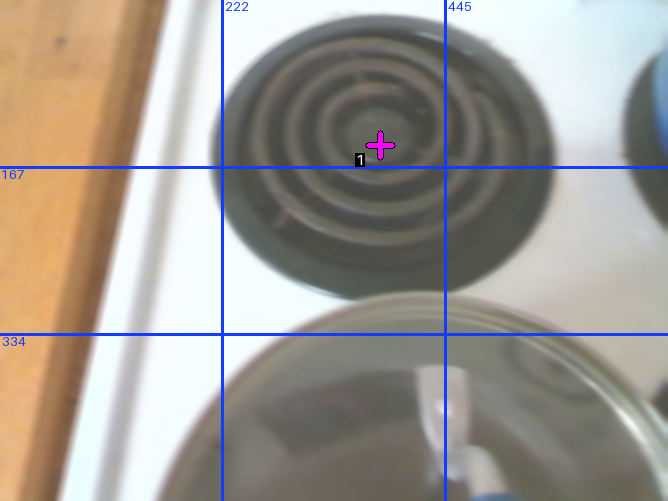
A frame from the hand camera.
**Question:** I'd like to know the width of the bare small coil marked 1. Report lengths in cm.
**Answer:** 14.6 centimeters.

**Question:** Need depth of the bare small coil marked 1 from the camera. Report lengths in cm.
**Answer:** 35.1 centimeters.

